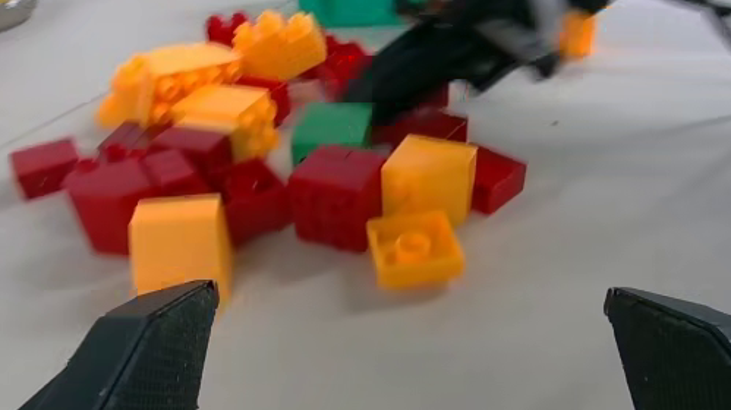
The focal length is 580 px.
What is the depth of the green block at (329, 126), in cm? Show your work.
True size ≈ 4.1 cm
Opposite edges: (292, 137), (371, 115)
Size in pixels = √((371 - 292)² + (137 - 115)²) = 82 px
Depth = focal length · true size / size in pixels = 580 · 4.1 / 82 = 29.0 cm
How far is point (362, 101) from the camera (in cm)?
29.7
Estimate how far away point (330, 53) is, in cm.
35.6
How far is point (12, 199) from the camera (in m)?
0.287
